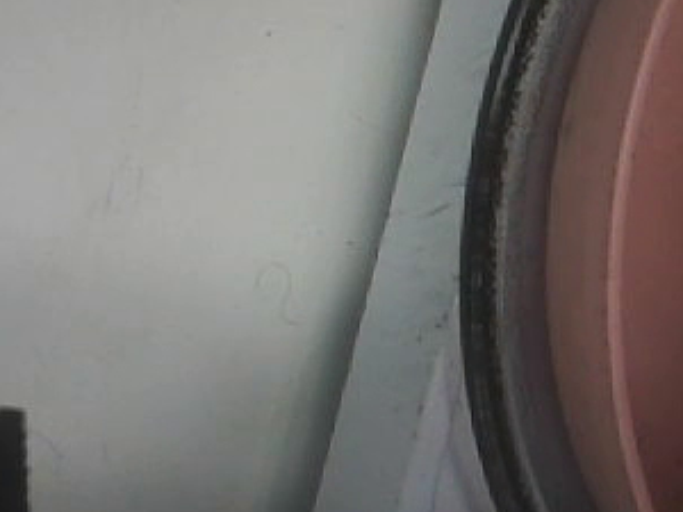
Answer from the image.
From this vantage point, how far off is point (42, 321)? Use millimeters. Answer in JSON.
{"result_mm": 229}
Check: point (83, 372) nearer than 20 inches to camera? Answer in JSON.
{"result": true}
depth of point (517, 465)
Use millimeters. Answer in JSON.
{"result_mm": 224}
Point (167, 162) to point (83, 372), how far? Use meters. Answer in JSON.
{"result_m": 0.045}
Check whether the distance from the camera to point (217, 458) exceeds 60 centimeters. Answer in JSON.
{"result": false}
